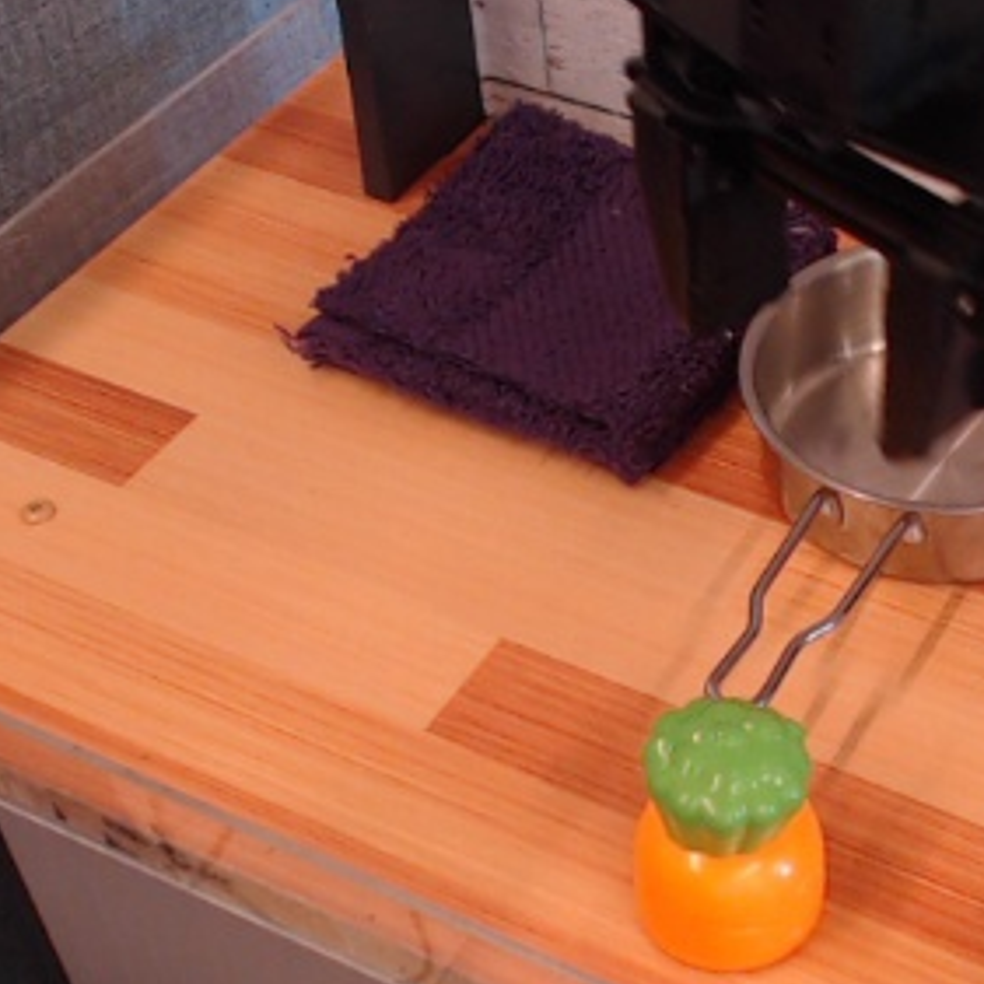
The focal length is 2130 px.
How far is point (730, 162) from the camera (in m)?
0.409
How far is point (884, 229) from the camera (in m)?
0.378
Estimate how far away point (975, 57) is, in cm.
37.4
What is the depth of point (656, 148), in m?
0.399
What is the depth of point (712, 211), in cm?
41.3
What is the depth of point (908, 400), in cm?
38.5
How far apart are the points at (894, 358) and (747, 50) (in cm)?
5.9
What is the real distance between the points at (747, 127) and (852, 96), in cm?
3.9
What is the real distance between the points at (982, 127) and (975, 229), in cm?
1.7
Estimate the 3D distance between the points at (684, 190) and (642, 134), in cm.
1.3
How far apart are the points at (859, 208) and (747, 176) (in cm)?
4.3
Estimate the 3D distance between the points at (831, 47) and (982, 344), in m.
0.067
